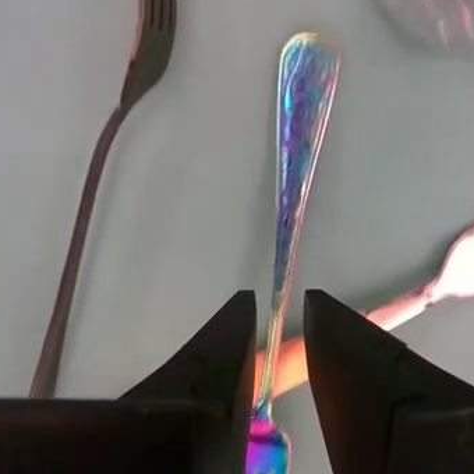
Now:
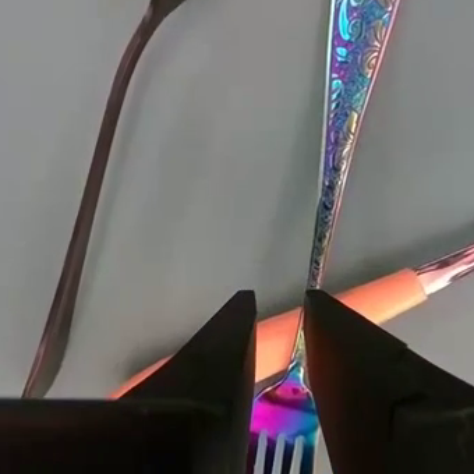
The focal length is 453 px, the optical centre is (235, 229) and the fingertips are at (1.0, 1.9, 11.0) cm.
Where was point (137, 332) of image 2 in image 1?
[120, 371]
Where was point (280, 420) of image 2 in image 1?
[253, 453]
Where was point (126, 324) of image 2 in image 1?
[110, 363]
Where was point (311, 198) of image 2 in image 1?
[269, 254]
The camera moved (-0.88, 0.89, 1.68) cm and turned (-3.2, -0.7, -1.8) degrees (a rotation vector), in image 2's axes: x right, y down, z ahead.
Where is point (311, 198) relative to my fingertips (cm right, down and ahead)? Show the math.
Same point in image 1: (269, 254)
Lens distortion: small
With the camera's turn undone = (269, 254) rotated by (3.2, 0.7, 1.8) degrees = (274, 230)
Shift in x = 274 - 311 = -37 px
Pixels from centre = 274 - 235 = 39 px
Depth = (focal length × move right - pixels from centre × move ahead) / shift = (453 × (-0.88) - 39 × 1.68) / (-37) = (-398.64 - 65.52) / (-37) = -464.16 / (-37) = 12.5 cm
Right of the camera = (x - centre x) × depth / focal length = (311 - 235) × 12.5 / 453 = 2.1 cm
Down from the camera = (y - centre y) × depth / focal length = (198 - 229) × 12.5 / 453 = -0.9 cm
Offset = (right, down, depth) - fingertips = (2.1, -0.9, 12.5) - (1.0, 1.9, 11.0) = (1.1, -2.8, 1.5) cm
Between the fingers? no
